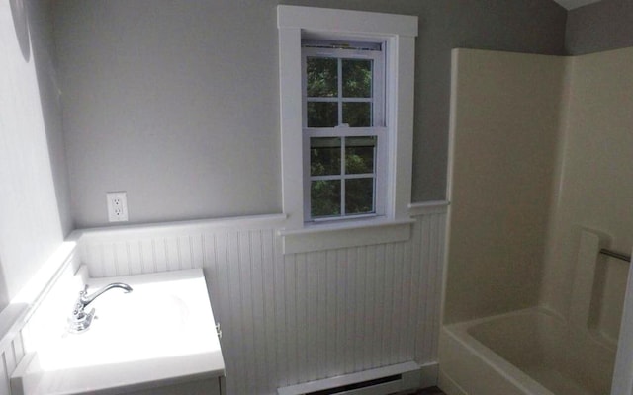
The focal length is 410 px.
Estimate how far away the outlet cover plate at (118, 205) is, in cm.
173.6
